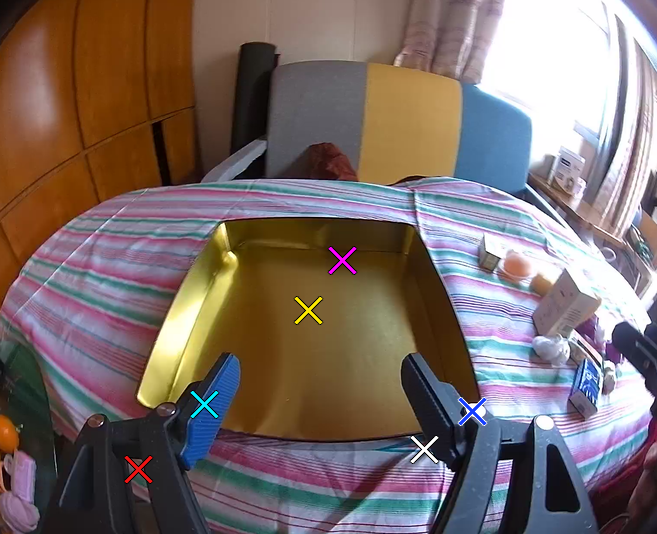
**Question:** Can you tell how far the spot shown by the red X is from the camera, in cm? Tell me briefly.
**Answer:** 14 centimetres.

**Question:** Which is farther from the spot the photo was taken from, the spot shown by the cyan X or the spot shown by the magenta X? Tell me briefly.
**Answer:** The farther one is the spot shown by the magenta X.

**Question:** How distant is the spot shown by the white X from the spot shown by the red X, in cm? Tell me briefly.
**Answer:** About 26 centimetres apart.

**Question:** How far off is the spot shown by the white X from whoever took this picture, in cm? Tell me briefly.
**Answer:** Roughly 18 centimetres from the viewpoint.

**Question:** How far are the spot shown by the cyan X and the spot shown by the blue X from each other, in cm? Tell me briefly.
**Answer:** Best guess: 9 centimetres.

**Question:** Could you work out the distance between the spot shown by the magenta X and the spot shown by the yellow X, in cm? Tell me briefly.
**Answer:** Roughly 10 centimetres.

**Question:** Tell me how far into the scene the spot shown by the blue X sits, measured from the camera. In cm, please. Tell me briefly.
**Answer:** About 7 centimetres from the camera.

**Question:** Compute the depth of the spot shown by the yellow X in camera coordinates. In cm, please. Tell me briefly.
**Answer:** Maybe 30 centimetres.

